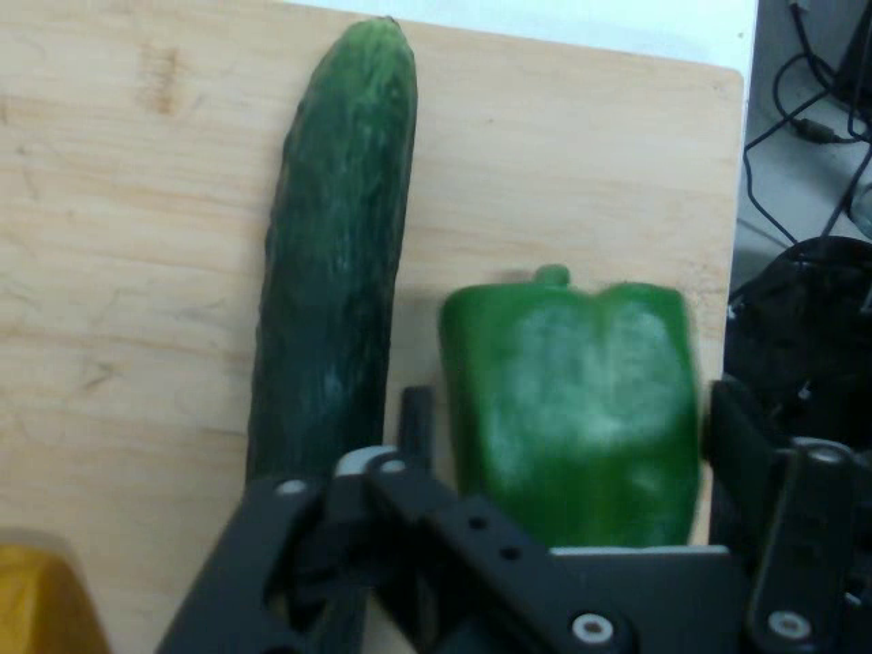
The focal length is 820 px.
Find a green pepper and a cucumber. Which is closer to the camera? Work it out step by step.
Green pepper: at (572, 410), depth ≈ 18.3 cm
Cucumber: at (334, 258), depth ≈ 23.3 cm
Depths: 18.3 < 23.3
Answer: green pepper
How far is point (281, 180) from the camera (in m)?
0.25
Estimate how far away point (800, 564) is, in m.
0.11
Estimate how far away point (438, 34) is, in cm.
28.5
